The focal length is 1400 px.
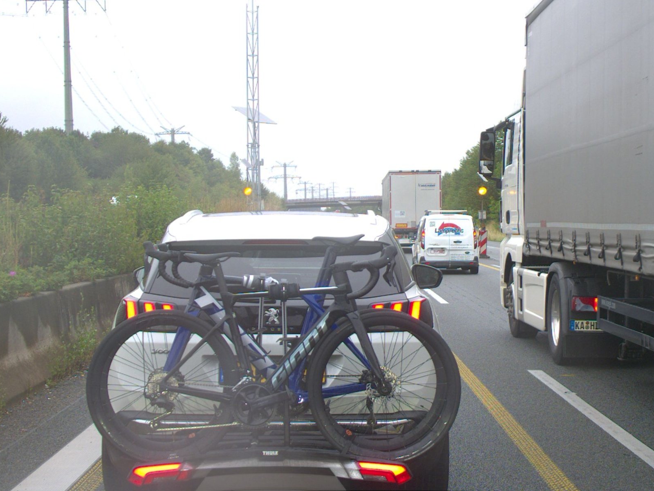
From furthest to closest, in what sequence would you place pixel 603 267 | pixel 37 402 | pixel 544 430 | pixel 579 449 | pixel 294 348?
pixel 603 267 > pixel 37 402 > pixel 544 430 > pixel 579 449 > pixel 294 348

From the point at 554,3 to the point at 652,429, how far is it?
260 inches

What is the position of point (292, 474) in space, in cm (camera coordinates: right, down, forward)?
(-15, 98, 604)

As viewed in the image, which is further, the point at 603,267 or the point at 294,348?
the point at 603,267

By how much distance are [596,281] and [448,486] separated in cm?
720

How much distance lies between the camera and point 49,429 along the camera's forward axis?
34.0 ft

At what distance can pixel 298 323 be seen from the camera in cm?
628

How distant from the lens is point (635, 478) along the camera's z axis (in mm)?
8435

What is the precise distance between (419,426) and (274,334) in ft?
2.82

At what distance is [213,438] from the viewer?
608 centimetres

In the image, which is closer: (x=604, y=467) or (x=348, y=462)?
(x=348, y=462)

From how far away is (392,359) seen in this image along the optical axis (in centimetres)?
679

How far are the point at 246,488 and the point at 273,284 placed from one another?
102 cm

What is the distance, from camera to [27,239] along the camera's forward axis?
1690cm

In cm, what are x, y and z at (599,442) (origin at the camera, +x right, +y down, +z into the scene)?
(190, 136, 974)

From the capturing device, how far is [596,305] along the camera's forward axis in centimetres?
1389

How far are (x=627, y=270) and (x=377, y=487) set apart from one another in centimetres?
601

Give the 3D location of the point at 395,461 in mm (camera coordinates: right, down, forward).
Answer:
(297, 930, 6082)

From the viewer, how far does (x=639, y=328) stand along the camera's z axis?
12.2 meters

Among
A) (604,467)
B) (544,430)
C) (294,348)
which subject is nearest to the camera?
(294,348)

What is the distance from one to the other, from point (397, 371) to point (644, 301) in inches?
296

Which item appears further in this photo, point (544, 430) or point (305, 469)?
point (544, 430)

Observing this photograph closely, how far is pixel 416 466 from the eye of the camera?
610 cm
